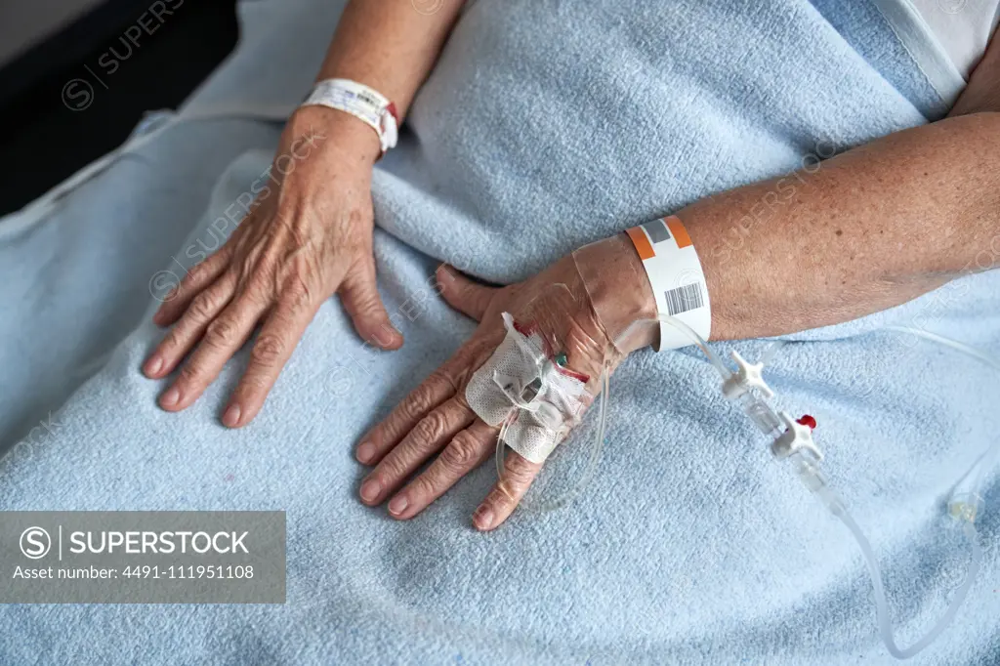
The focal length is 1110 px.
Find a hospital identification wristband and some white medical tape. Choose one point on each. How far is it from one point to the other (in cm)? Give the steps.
Hospital identification wristband: pixel (673, 278), depth ≈ 59.4 cm
White medical tape: pixel (525, 394), depth ≈ 60.1 cm
Offset across the image ≈ 10.1 cm
Depth offset = 60.1 - 59.4 = 0.7 cm
Distance = √(offset across the image² + depth offset²) = √(10.1² + 0.7²) = 10.1 cm
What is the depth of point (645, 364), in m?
0.618
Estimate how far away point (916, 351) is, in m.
0.648
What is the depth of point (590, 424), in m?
0.610
